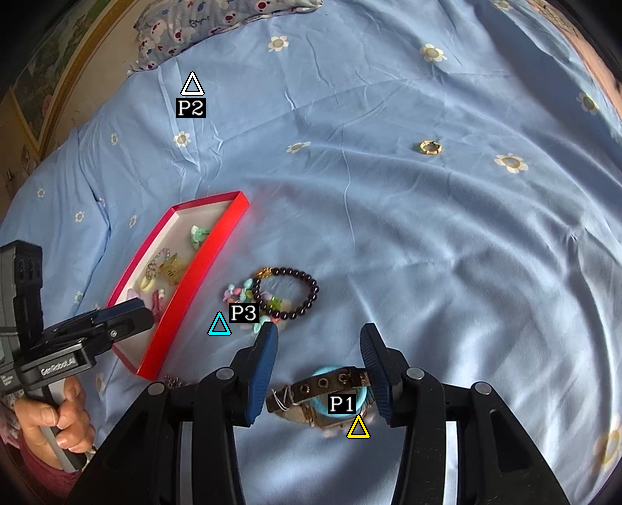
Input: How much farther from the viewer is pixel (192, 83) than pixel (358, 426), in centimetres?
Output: Around 28.5 cm.
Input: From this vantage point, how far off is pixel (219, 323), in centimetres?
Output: Around 21.6 cm.
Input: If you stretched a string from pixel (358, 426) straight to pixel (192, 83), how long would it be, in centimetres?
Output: Around 69.2 cm.
